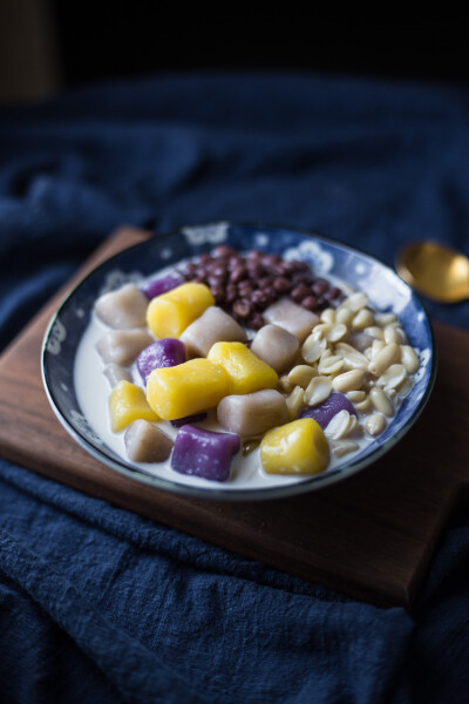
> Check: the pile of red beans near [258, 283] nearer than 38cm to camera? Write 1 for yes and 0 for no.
0
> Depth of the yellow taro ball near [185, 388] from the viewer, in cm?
47cm
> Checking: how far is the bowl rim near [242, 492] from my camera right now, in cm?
45cm
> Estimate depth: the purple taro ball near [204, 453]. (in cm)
46cm
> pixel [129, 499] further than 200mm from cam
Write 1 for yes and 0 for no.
1
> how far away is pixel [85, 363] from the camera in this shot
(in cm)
53cm
